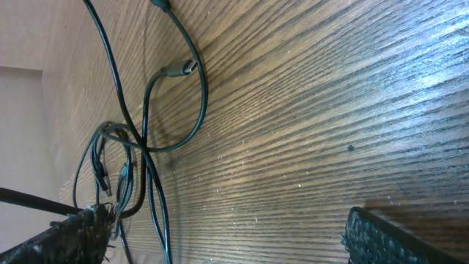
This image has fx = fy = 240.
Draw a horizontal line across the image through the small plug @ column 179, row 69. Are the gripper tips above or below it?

Below.

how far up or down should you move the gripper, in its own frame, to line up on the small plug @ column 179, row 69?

Up by 35 millimetres.

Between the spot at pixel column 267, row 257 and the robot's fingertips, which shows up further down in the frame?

The spot at pixel column 267, row 257.

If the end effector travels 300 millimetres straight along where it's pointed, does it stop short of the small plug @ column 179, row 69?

No.

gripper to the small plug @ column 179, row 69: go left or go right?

left

